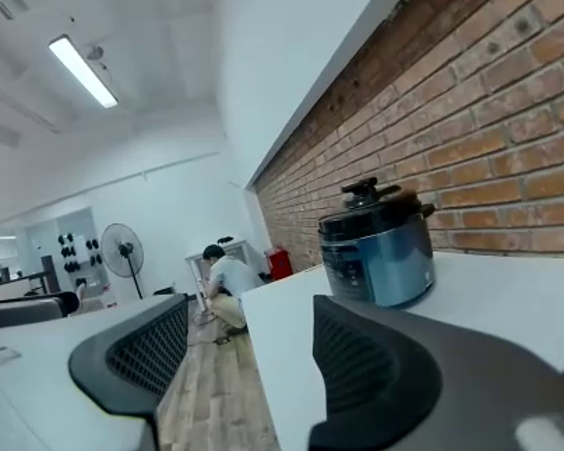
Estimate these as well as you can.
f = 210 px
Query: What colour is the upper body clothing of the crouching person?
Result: White
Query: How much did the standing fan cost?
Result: The photo can't show what the fan cost, so I can't tell.
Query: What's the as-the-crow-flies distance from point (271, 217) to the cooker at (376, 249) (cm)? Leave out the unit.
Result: 220.4
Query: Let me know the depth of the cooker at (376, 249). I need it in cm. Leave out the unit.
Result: 39.7
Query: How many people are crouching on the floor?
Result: One
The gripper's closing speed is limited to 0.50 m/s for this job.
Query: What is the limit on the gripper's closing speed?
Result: 0.50 m/s
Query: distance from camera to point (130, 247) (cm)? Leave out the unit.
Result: 261.2
